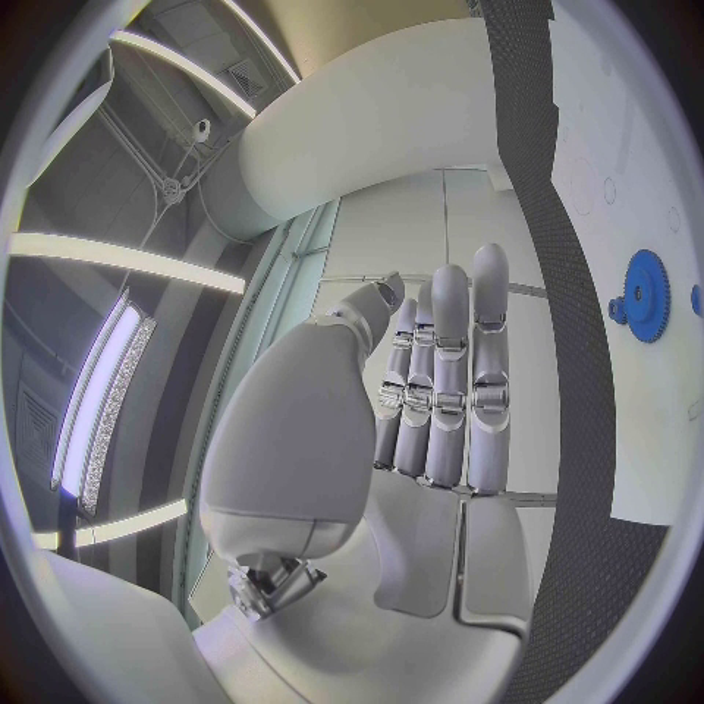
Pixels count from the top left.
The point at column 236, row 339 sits 1.66 metres from the camera.
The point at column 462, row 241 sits 1.12 metres from the camera.
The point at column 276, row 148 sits 1.04 metres from the camera.
